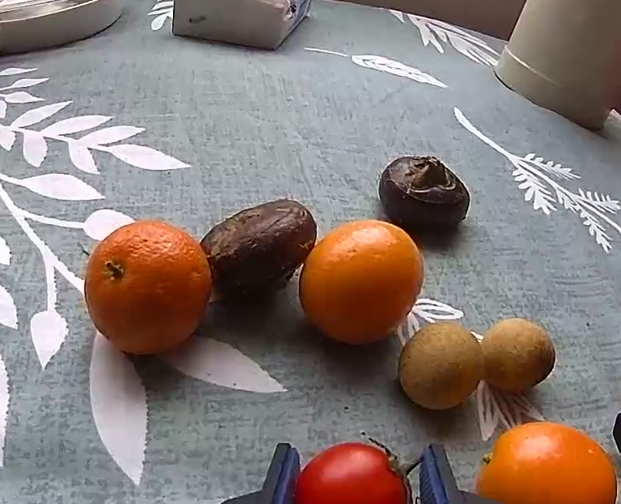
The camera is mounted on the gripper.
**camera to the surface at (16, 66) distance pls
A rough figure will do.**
Roughly 30 centimetres from the viewpoint.

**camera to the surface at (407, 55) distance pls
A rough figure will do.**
Roughly 41 centimetres from the viewpoint.

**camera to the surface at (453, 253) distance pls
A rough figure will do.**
Roughly 21 centimetres from the viewpoint.

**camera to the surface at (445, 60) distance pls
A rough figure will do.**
Roughly 43 centimetres from the viewpoint.

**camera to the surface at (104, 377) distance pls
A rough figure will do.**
Roughly 14 centimetres from the viewpoint.

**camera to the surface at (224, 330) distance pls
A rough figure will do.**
Roughly 16 centimetres from the viewpoint.

